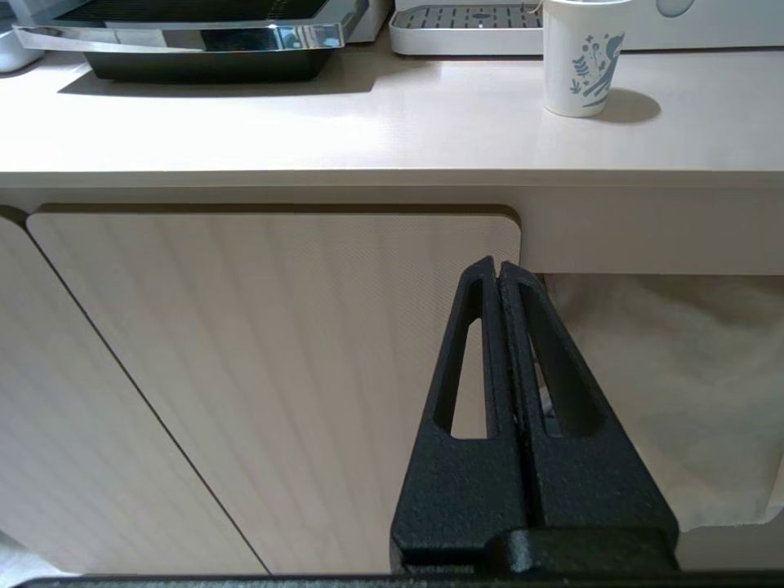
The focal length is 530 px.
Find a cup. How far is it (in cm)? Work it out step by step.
Pixel: (583, 25)
Opposite edges: (544, 58), (617, 58)
Span in pixels = 617 - 544 = 73 px
Real span ~ 5.7 cm
Depth = focal length * real span / span in pixels = 530 * 5.7 / 73 = 41.4 cm
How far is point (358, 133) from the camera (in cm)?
43.6
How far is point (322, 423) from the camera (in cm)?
61.7
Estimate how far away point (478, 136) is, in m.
0.429
